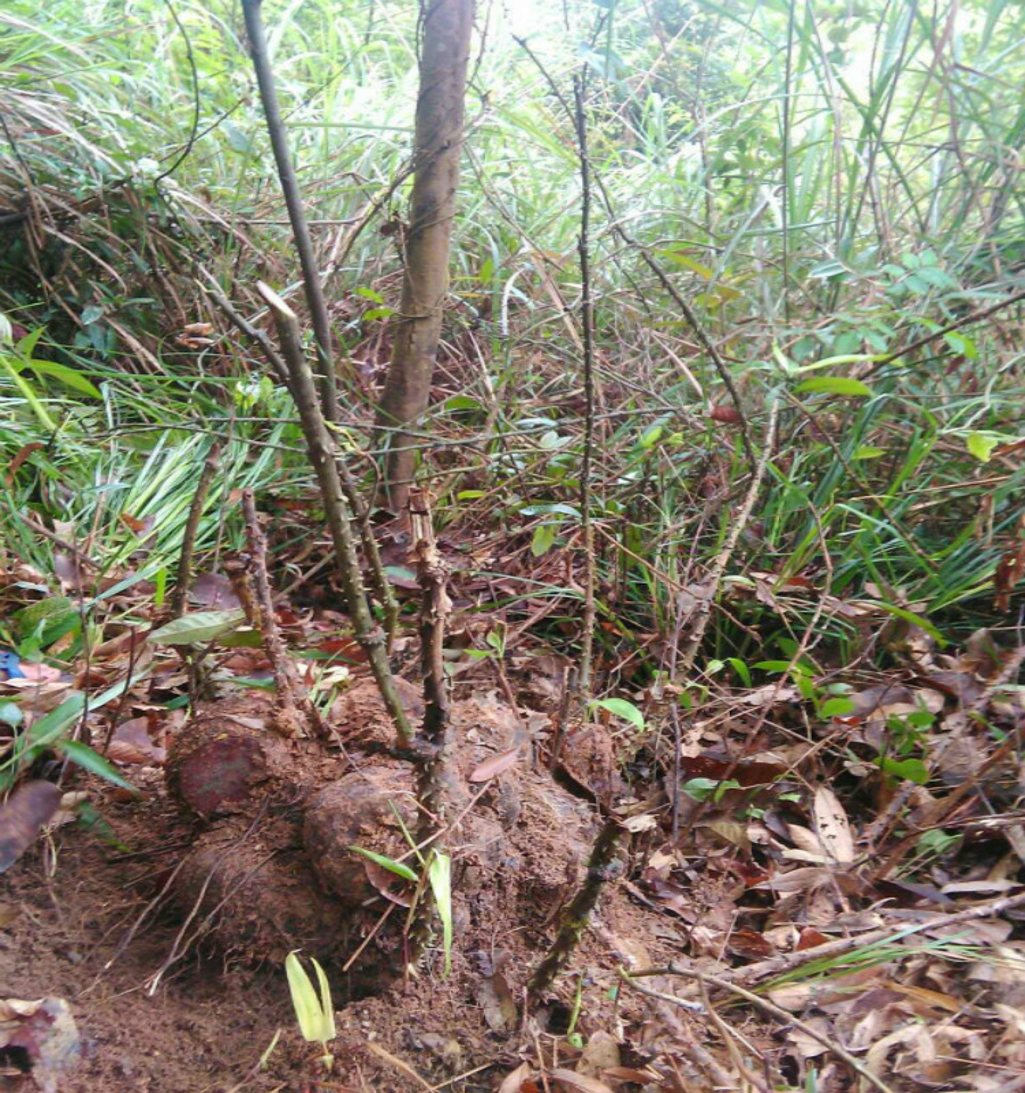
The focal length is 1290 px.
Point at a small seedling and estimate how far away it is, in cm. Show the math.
Position in the image: (312, 1006)
Edge pixels: (294, 952), (331, 1067)
Span in pixels = √((331 - 294)² + (1067 - 952)²) = 121 px
Real span ≈ 7.2 cm
Depth = focal length · real span / span in pixels = 1290 · 7.2 / 121 = 76.8 cm
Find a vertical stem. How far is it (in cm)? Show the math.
Position in the image: (589, 392)
Edge pixels: (578, 75), (584, 698)
Span in pixels = √((584 - 578)² + (698 - 75)²) = 623 px
Real span ≈ 52.0 cm
Depth = focal length · real span / span in pixels = 1290 · 52.0 / 623 = 107.7 cm
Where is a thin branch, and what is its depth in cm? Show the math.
Position in the image: (433, 701)
Edge pixels: (417, 959), (425, 492)
Span in pixels = √((425 - 417)² + (959 - 492)²) = 467 px
Real span ≈ 29.8 cm
Depth = focal length · real span / span in pixels = 1290 · 29.8 / 467 = 82.3 cm
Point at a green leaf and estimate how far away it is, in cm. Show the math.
Position in the image: (443, 899)
Edge pixels: (438, 851), (450, 970)
Span in pixels = √((450 - 438)² + (970 - 851)²) = 120 px
Real span ≈ 7.6 cm
Depth = focal length · real span / span in pixels = 1290 · 7.6 / 120 = 81.7 cm
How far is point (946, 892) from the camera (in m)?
1.022
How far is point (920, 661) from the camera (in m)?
1.174
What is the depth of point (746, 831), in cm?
108.7
